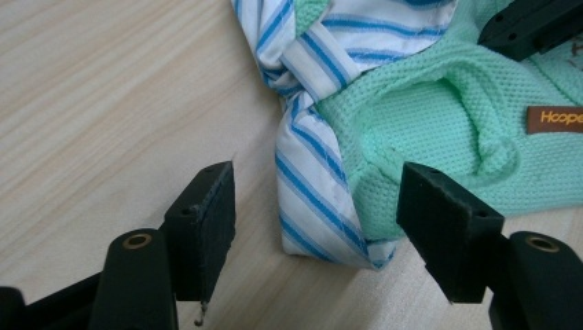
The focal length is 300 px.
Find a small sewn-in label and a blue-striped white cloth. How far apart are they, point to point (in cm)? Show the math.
Small sewn-in label: pixel (549, 118), depth ≈ 13.0 cm
Blue-striped white cloth: pixel (367, 32), depth ≈ 11.8 cm
Gap across the image ≈ 8.9 cm
Depth gap = 13.0 - 11.8 = 1.2 cm
Total distance = √(gap across the image² + depth gap²) = √(8.9² + 1.2²) = 9.0 cm
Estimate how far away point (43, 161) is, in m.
0.12
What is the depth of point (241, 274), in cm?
10.9
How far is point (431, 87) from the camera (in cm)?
14.0
